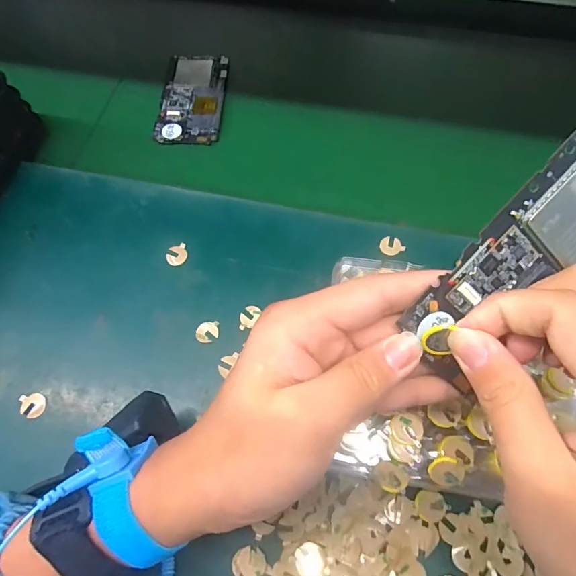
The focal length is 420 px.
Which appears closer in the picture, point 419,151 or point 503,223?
point 503,223

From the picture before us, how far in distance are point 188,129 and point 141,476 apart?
34.2 cm

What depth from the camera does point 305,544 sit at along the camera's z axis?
267 mm

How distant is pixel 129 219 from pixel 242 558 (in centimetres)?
28.4

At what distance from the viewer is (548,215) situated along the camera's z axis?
0.189m

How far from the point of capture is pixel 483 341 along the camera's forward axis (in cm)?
18.0

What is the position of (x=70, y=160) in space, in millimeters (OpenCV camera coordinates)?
(-233, -137, 448)

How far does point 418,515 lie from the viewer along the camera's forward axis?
273 millimetres

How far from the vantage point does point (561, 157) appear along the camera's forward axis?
0.186 meters

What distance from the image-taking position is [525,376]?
17.1 cm

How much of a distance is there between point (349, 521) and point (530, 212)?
0.216m

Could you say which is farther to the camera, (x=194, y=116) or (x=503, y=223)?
(x=194, y=116)

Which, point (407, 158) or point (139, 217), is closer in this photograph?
point (139, 217)

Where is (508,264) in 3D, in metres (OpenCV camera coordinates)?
(0.104, -0.011, 0.196)

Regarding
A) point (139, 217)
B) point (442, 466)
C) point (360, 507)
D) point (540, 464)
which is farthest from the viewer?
point (139, 217)

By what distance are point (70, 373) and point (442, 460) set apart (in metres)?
0.277

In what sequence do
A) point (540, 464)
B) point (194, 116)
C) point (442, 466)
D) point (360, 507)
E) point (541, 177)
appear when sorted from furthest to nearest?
point (194, 116) > point (360, 507) > point (442, 466) > point (541, 177) > point (540, 464)

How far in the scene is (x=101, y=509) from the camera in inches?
7.65

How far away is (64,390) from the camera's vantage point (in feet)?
1.057

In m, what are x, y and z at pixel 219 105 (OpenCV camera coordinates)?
(-0.072, -0.192, 0.439)

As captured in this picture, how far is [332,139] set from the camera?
0.552m

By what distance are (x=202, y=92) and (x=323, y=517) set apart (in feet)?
1.381

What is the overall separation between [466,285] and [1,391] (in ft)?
1.121
